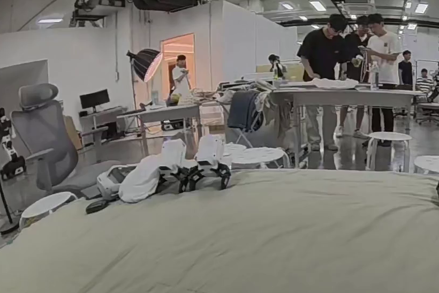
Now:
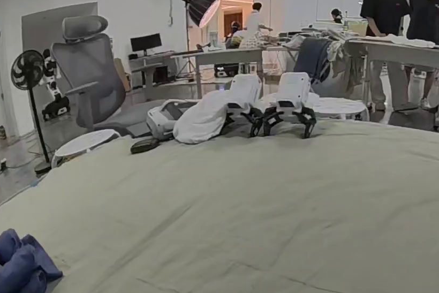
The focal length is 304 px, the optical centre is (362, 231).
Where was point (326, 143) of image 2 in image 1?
[238, 191]
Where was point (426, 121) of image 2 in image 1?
[357, 154]
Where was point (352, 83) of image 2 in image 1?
[282, 129]
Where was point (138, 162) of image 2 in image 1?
[93, 220]
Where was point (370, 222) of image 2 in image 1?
[249, 248]
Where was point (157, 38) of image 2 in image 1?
[104, 94]
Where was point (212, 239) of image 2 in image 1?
[143, 270]
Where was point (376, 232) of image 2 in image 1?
[251, 255]
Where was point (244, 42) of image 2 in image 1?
[182, 99]
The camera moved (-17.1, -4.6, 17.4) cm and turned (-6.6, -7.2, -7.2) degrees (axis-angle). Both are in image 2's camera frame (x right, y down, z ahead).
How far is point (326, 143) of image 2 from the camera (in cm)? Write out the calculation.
Match in image 1: (238, 191)
Lens distortion: too large to triangulate
Depth by eye ≈ 78.0 cm
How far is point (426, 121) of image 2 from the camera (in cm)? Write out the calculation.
Match in image 1: (357, 154)
Lens distortion: too large to triangulate
Depth by eye ≈ 320.9 cm
